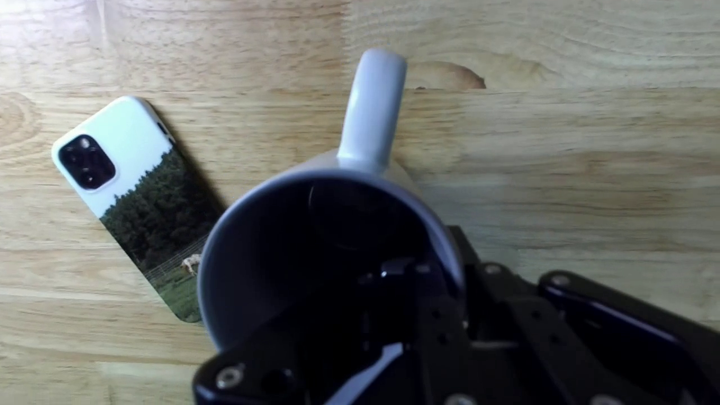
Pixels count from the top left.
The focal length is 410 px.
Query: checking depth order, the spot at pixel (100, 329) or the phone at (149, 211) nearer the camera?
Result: The phone at (149, 211).
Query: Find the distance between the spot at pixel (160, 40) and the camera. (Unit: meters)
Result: 0.243 m.
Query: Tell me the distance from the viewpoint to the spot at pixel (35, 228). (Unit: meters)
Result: 0.288 m.
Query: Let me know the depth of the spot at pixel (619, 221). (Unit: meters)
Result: 0.261 m.
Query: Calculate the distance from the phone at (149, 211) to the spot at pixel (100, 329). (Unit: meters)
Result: 0.116 m.
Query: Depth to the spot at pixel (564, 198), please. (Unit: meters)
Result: 0.259 m.
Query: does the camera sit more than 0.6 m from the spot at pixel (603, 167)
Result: No.
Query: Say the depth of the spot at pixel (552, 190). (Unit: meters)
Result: 0.257 m.
